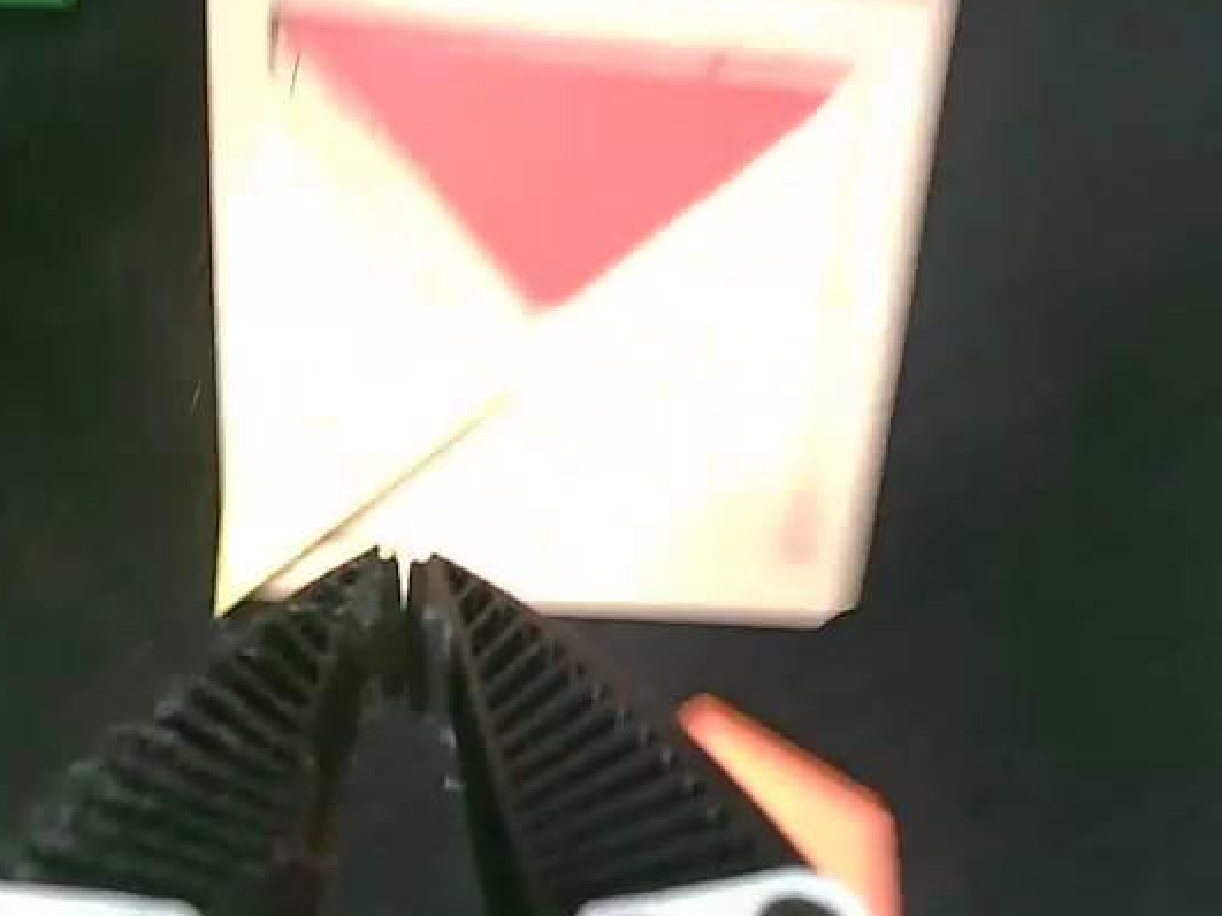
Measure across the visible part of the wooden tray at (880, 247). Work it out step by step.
Real size ≈ 12.8 cm
Opposite edges: (214, 266), (909, 288)
Apparent size = √((909 − 214)² + (288 − 266)²) = 695 px
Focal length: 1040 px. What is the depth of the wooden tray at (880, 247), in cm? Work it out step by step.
Distance from the camera = focal length × real size / apparent size = 1040 × 12.8 / 695 = 19.2 cm
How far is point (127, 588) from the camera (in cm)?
21.1
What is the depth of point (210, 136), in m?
0.18
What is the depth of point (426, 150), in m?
0.18
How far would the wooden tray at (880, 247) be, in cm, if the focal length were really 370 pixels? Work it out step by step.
Distance from the camera = focal length × real size / apparent size = 370 × 12.8 / 695 = 6.8 cm
